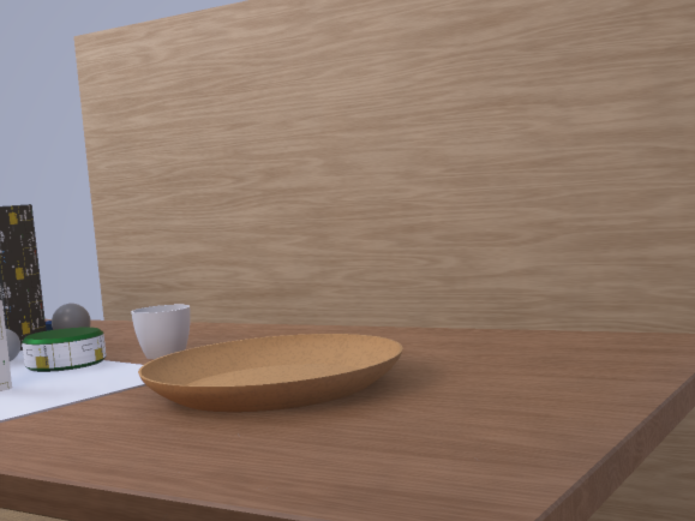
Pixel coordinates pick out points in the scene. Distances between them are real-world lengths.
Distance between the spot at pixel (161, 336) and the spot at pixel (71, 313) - 23.7 cm
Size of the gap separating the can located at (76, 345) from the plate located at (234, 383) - 15.3 cm
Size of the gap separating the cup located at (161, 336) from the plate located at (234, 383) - 11.1 cm
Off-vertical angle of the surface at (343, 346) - 43°
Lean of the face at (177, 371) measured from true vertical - 49°
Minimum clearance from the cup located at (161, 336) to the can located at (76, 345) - 3.3 cm
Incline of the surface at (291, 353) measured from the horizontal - 39°
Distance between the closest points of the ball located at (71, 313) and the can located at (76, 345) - 13.5 cm
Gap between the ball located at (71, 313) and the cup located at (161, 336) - 17.7 cm
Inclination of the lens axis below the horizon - 5°
